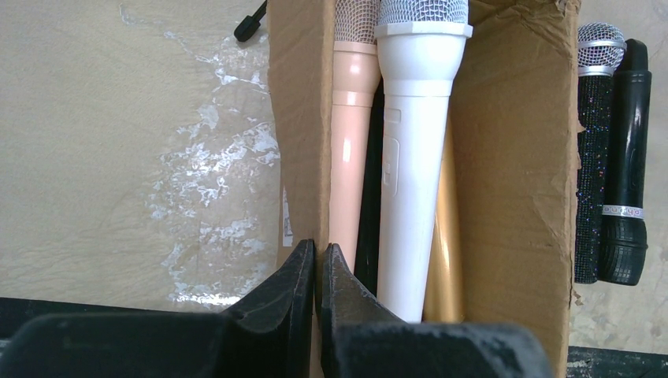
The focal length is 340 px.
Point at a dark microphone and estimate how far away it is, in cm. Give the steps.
Pixel: (622, 230)
Endpoints: (621, 284), (638, 41)
Size in pixels = √((638 - 621)² + (284 - 41)²) = 244 px
Physical size ≈ 21.9 cm
Distance from the camera = focal length · physical size / size in pixels = 340 · 21.9 / 244 = 30.5 cm
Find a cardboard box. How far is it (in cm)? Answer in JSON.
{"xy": [513, 101], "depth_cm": 21.5}
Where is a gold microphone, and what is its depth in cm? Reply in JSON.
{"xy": [443, 294], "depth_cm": 23.6}
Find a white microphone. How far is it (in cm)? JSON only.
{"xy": [423, 31], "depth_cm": 16.4}
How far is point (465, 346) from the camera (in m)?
0.031
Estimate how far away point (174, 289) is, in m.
0.277
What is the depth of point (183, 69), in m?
0.277
